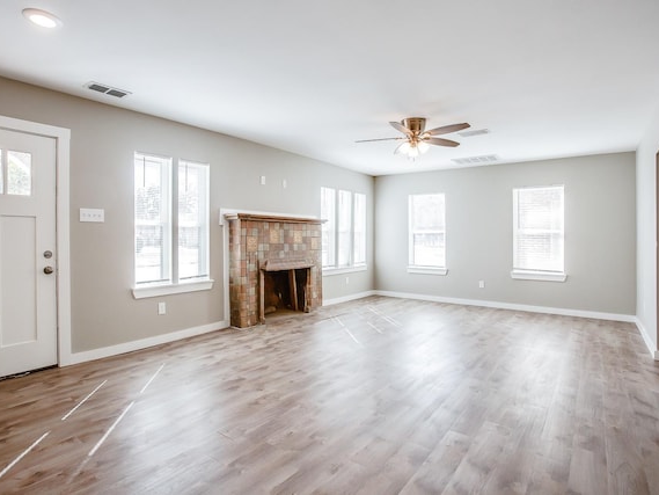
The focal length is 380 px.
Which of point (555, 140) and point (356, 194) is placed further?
point (356, 194)

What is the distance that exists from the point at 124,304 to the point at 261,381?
1844mm

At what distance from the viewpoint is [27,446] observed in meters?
2.18

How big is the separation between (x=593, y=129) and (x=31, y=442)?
19.8 ft

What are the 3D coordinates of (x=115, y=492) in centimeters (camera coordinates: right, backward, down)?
(-102, -179, 116)

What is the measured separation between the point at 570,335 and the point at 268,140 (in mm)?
4693

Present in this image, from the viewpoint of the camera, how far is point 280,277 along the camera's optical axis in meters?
6.19

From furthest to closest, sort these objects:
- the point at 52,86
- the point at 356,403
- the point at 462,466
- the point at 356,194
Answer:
the point at 356,194 → the point at 52,86 → the point at 356,403 → the point at 462,466

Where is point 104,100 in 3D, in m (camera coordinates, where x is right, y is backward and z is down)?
(-2.21, -3.72, -1.45)

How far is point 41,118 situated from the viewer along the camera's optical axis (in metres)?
3.40

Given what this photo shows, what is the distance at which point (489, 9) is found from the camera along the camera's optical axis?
7.42 feet

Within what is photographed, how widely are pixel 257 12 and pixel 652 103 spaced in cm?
385

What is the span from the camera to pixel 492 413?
2.68 m

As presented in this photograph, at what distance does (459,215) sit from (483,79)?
13.6 ft

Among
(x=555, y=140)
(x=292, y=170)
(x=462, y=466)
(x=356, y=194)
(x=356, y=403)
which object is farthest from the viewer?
(x=356, y=194)

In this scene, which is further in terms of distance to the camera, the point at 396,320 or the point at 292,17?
the point at 396,320

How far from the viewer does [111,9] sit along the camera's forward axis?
7.36ft

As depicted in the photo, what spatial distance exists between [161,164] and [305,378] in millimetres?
2949

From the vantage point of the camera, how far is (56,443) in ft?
7.26

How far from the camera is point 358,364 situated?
3.68 m

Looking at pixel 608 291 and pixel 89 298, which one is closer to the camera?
pixel 89 298

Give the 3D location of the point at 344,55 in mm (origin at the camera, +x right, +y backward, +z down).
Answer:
(108, -2816, -1412)

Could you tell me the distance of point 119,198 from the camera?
155 inches
